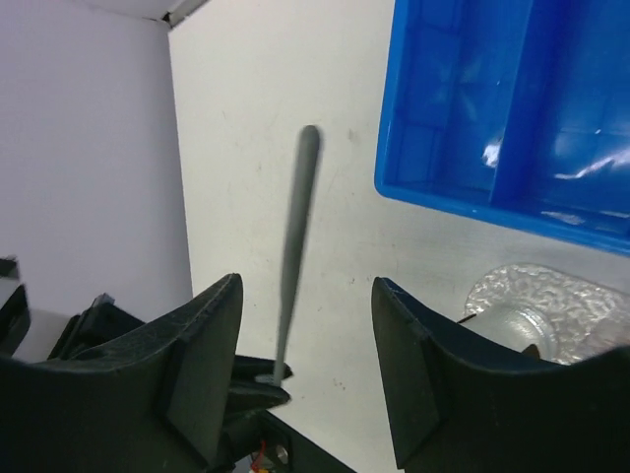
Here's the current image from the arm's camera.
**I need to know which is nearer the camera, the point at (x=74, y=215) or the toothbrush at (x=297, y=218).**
toothbrush at (x=297, y=218)

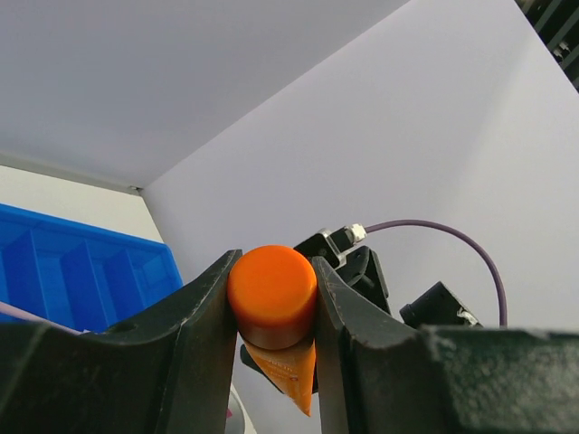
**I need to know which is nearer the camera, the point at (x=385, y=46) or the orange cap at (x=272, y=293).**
orange cap at (x=272, y=293)

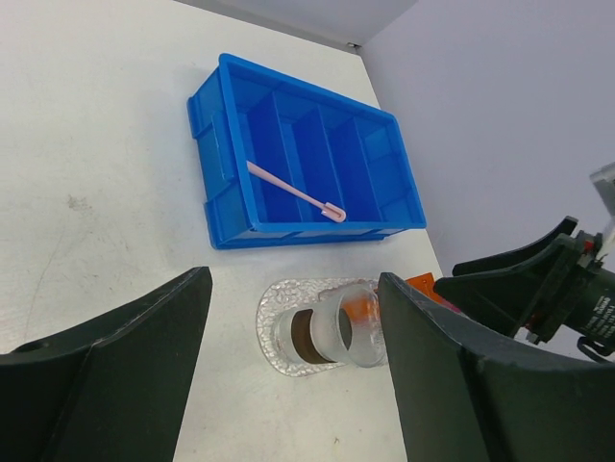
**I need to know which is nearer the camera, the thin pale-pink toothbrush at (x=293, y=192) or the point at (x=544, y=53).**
thin pale-pink toothbrush at (x=293, y=192)

